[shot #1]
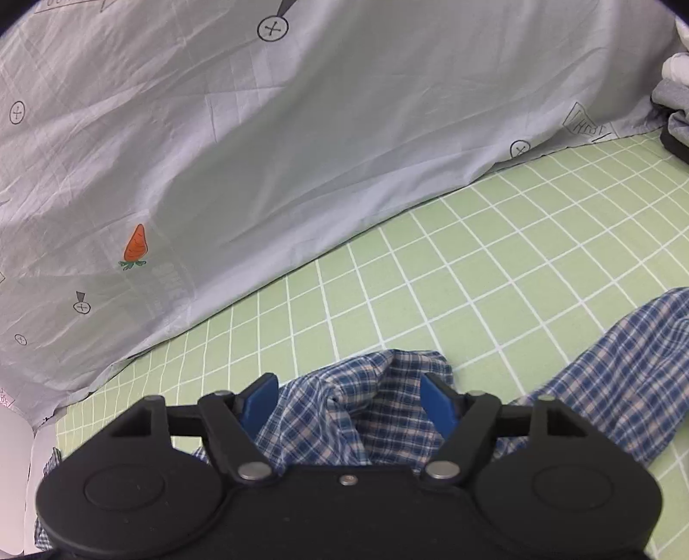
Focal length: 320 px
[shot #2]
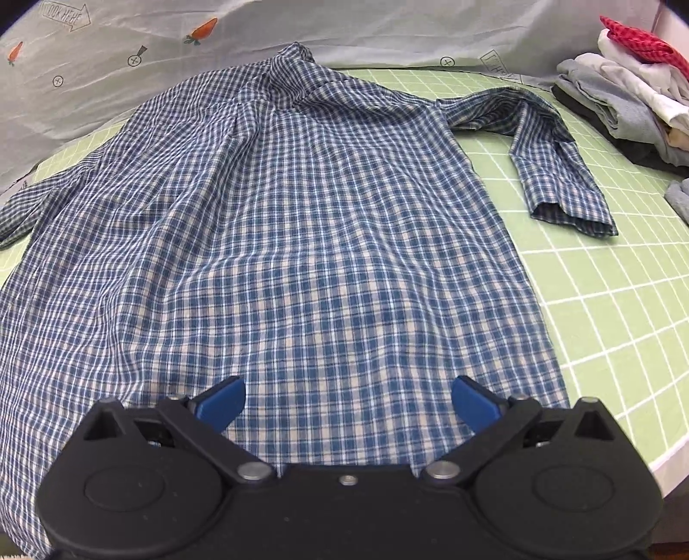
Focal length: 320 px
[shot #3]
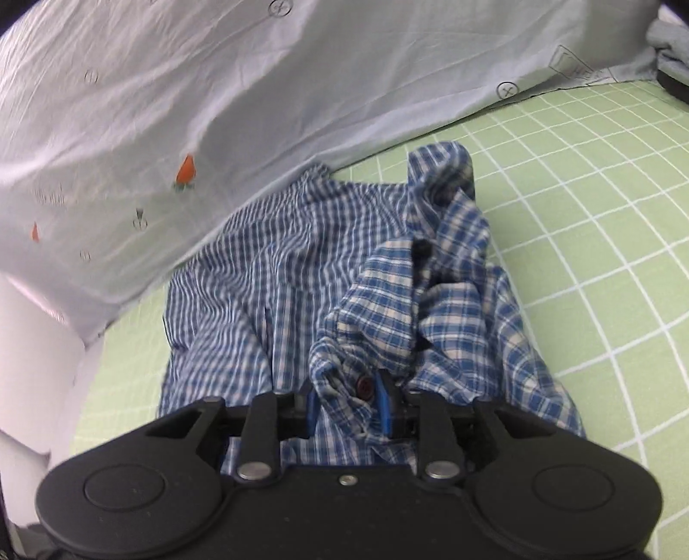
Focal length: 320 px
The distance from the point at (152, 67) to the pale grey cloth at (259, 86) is 15.7 cm.
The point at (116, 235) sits 45.3 cm from the camera.
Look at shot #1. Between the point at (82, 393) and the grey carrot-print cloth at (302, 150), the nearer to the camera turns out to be the grey carrot-print cloth at (302, 150).
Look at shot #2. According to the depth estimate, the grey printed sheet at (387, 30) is 42.8 cm from the camera.
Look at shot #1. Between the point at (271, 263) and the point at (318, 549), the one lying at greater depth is the point at (271, 263).
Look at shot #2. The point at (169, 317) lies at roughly 18.8 cm from the camera.
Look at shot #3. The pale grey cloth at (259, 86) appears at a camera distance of 32.1 cm.
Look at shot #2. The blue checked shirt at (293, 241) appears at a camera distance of 22.4 cm.
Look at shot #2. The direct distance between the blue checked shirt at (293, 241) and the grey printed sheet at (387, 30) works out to 49.6 cm.
